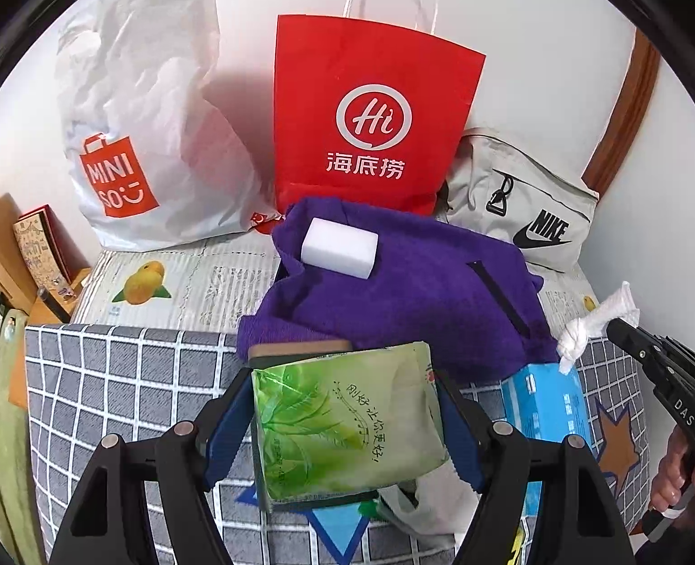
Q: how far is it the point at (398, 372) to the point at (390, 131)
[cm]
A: 28.1
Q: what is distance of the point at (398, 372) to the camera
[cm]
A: 10.4
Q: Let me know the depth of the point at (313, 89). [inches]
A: 9.7
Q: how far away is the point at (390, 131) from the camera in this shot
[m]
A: 0.287
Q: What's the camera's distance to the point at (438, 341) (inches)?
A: 11.1
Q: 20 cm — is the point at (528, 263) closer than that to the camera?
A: no
